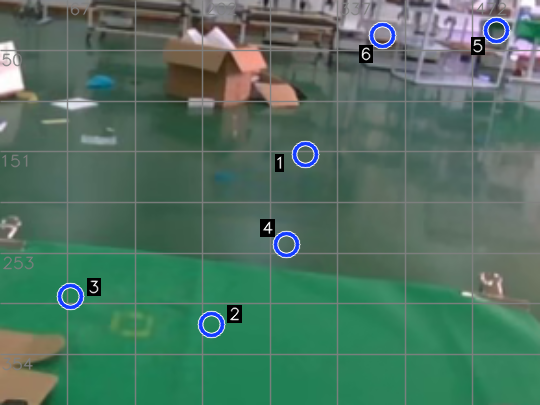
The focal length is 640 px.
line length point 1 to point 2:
3.23 meters.
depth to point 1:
3.86 meters.
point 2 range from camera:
0.66 meters.
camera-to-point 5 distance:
6.55 meters.
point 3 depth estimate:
0.67 meters.
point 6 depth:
7.18 meters.
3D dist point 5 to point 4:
4.85 meters.
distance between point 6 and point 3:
6.97 meters.
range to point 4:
2.71 meters.
